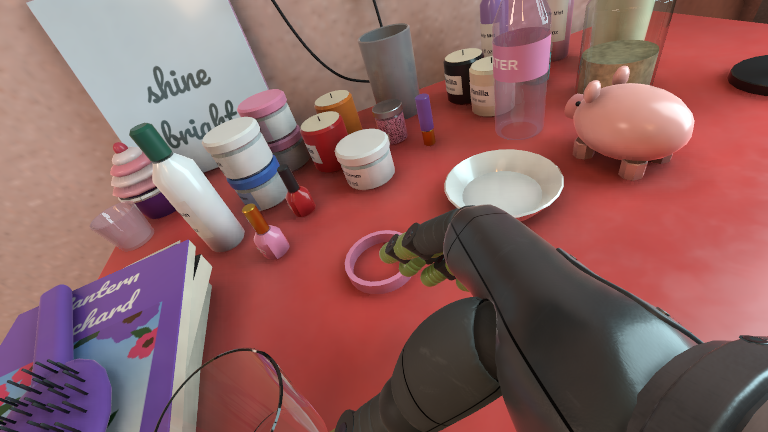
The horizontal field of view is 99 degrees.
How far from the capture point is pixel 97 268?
0.745 meters

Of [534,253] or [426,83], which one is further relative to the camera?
[426,83]

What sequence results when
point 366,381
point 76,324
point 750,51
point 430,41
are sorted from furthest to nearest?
point 430,41, point 750,51, point 76,324, point 366,381

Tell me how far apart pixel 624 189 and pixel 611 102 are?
8.7cm

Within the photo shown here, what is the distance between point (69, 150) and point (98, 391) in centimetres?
59.2

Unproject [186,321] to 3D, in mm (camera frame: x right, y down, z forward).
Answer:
(-159, 85, 265)

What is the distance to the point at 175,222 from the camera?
49.8cm

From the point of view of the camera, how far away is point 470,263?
0.366ft

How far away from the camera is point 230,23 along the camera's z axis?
1.698 ft

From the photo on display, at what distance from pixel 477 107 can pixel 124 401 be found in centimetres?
50.9

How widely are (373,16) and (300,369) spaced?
594mm

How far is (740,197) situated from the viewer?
0.950 feet

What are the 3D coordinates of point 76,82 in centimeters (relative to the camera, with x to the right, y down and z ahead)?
(-50.5, -21.9, 53.9)

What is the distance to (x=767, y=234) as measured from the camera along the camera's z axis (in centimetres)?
25.9

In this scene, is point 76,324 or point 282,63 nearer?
point 76,324

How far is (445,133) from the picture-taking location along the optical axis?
1.630 feet

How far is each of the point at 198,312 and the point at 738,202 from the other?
489 mm

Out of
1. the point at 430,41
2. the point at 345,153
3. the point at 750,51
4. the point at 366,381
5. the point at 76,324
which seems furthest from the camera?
the point at 430,41

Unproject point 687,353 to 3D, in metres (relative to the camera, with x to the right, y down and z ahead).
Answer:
(0.056, 0.025, 0.061)

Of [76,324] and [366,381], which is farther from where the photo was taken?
[76,324]

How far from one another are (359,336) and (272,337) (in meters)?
0.085

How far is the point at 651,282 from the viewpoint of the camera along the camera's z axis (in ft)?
0.831

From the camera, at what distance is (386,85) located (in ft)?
1.726
